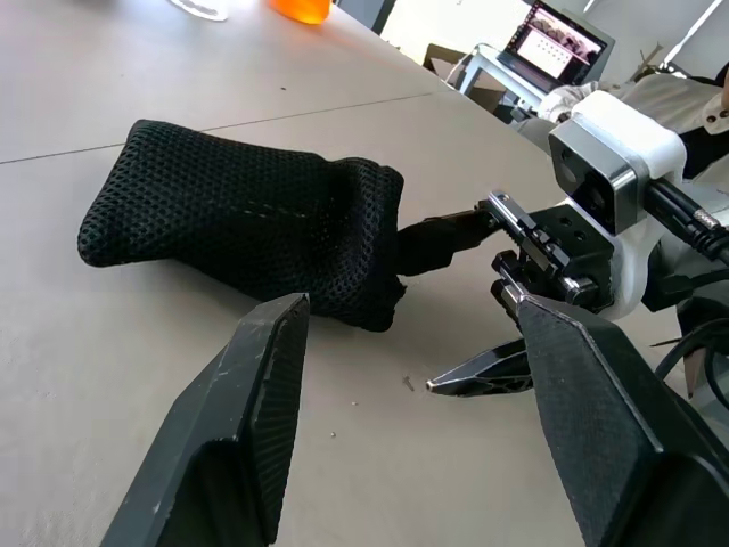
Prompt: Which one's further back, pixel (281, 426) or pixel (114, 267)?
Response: pixel (114, 267)

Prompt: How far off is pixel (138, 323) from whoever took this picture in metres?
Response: 0.170

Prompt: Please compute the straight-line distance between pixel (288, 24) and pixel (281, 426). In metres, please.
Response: 0.590

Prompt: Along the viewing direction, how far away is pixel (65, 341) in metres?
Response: 0.152

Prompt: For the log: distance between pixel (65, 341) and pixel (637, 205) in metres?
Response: 0.222

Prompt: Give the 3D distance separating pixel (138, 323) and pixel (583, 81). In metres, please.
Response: 1.728

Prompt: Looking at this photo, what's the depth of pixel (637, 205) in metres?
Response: 0.183

